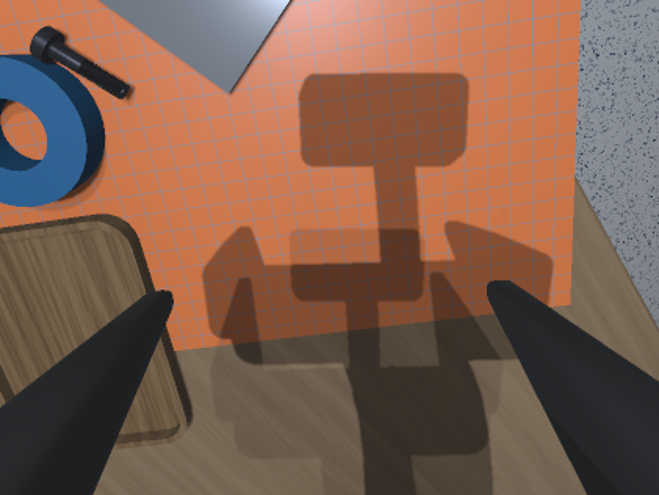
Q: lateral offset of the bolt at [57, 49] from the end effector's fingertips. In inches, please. Best guess: 4.5 in to the left.
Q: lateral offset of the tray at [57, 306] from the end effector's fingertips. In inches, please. Best guess: 5.7 in to the left.
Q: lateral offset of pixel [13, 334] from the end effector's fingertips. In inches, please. Best guess: 6.8 in to the left.
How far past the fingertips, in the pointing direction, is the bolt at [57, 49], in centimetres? About 10.0 cm, forward only.
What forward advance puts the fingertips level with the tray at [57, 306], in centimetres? Close to 11.0 cm.
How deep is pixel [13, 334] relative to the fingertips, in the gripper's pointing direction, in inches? It's 4.3 in.
